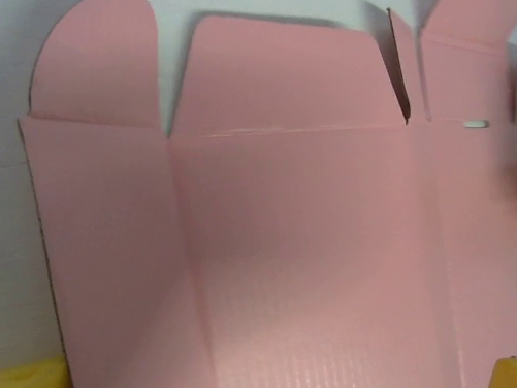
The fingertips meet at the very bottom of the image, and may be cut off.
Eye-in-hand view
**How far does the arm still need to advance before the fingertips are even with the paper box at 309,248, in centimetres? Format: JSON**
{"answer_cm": 5.8}

